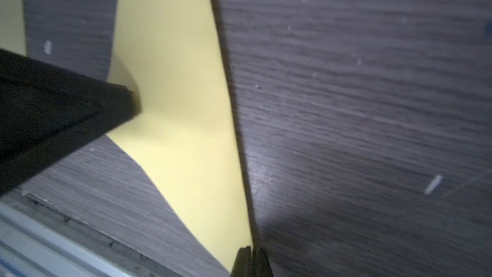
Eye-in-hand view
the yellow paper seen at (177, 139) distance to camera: 107 mm
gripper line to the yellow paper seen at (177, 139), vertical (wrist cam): Up 43 mm
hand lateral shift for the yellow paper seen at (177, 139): Left 44 mm
